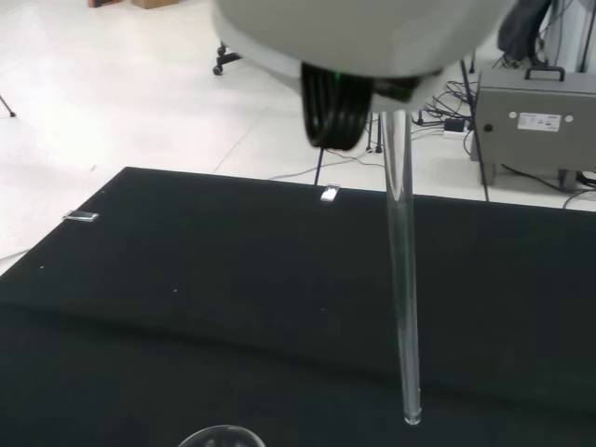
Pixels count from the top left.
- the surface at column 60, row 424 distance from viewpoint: 51.4 cm.
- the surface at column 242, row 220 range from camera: 77.8 cm.
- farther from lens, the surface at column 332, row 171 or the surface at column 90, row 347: The surface at column 332, row 171.
